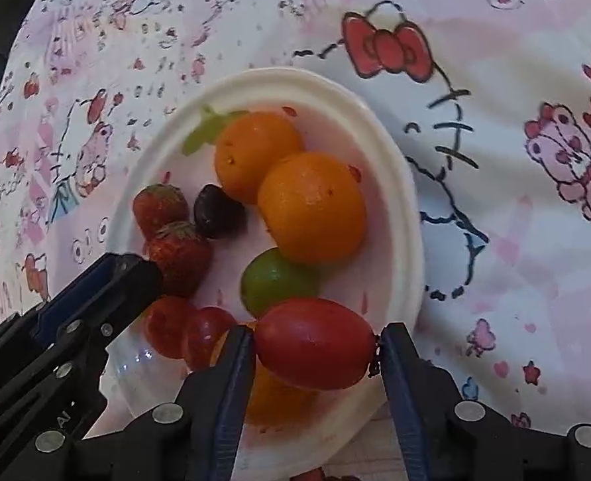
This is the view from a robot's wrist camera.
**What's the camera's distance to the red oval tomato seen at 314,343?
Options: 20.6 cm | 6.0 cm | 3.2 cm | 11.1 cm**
11.1 cm

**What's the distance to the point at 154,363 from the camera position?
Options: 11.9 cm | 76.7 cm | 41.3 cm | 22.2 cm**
22.2 cm

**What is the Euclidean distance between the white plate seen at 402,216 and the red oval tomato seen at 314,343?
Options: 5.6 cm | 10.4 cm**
5.6 cm

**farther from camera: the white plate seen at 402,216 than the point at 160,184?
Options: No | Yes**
No

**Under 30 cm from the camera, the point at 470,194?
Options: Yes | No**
Yes

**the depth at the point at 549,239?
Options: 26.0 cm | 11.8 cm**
11.8 cm

